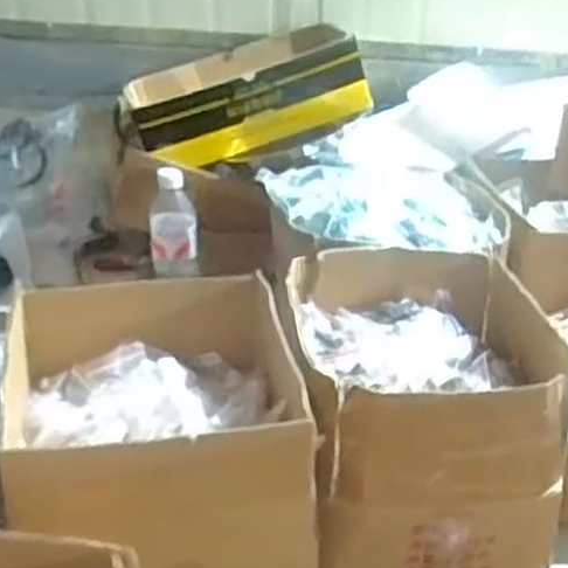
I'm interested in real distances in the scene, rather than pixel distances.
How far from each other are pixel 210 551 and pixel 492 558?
28.1 centimetres

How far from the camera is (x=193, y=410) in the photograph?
2.731 ft

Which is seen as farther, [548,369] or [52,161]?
[52,161]

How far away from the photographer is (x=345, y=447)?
29.70 inches

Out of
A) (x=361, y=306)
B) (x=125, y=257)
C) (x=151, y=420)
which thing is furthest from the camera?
(x=125, y=257)

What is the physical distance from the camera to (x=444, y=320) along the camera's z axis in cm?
99.7

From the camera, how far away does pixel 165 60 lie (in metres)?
1.56

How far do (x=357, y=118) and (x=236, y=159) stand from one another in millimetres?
195

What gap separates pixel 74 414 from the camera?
0.88m

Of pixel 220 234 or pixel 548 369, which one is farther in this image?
pixel 220 234

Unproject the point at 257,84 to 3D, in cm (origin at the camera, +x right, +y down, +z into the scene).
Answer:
(-3.0, -28.0, 132.8)

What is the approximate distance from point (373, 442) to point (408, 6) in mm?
1050

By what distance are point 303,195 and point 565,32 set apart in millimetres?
786

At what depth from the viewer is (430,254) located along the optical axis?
104.4 cm

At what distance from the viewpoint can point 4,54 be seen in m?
1.54

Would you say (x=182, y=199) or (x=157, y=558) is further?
(x=182, y=199)

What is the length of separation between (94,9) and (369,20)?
0.45 m

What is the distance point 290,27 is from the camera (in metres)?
1.56

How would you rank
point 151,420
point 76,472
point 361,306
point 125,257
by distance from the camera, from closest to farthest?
point 76,472, point 151,420, point 361,306, point 125,257

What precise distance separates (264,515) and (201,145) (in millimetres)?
760

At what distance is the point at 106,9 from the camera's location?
4.990 feet

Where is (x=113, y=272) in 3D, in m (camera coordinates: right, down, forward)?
(-0.265, -0.011, 1.469)

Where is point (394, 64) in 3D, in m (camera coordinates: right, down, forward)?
(0.201, -0.380, 1.593)
